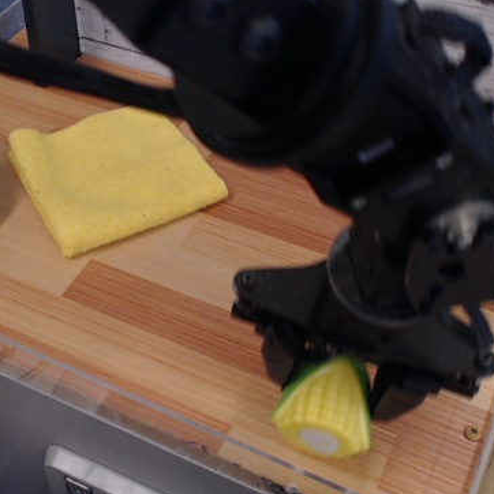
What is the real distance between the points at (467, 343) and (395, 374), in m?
0.035
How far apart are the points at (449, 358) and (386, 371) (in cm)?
5.7
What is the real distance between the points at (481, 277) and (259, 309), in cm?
11.4
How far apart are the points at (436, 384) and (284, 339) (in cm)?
6.0
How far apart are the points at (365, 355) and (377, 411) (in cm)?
5.7
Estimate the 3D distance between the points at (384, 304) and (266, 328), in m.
0.072
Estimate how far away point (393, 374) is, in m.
0.336
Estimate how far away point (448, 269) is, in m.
0.244
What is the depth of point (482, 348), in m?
0.308
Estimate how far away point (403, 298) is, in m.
0.261
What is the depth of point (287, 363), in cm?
33.8
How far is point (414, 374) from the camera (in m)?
0.318
